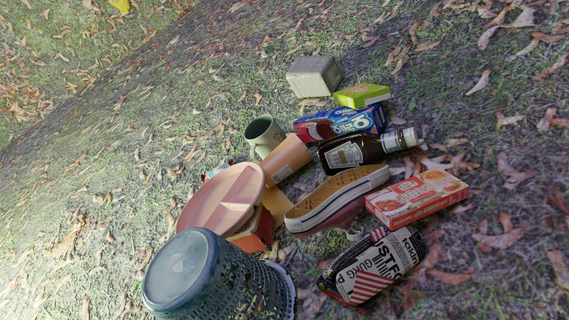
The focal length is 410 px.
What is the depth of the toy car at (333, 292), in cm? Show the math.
Edge pixels: (319, 277), (373, 306)
Real span parallel to the image plane: about 9.9 cm
Apparent span = sqrt((373 - 319)^2 + (306 - 277)^2) = 61 px
Distance = focal length * real span / apparent span = 410 * 9.9 / 61 = 66.5 cm
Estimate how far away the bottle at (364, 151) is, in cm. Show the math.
Edge pixels: (319, 161), (416, 132)
Real span parallel to the image plane: about 20.1 cm
Apparent span = sqrt((416 - 319)^2 + (161 - 132)^2) = 101 px
Distance = focal length * real span / apparent span = 410 * 20.1 / 101 = 81.6 cm
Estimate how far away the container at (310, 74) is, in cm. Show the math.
Edge pixels: (286, 76), (341, 76)
Real span parallel to the image plane: about 15.0 cm
Apparent span = 341 - 286 = 55 px
Distance = focal length * real span / apparent span = 410 * 15.0 / 55 = 111.8 cm
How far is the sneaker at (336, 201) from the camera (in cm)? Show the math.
Edge pixels: (294, 236), (388, 165)
Real span parallel to the image plane: about 21.4 cm
Apparent span = sqrt((388 - 294)^2 + (236 - 165)^2) = 118 px
Distance = focal length * real span / apparent span = 410 * 21.4 / 118 = 74.4 cm
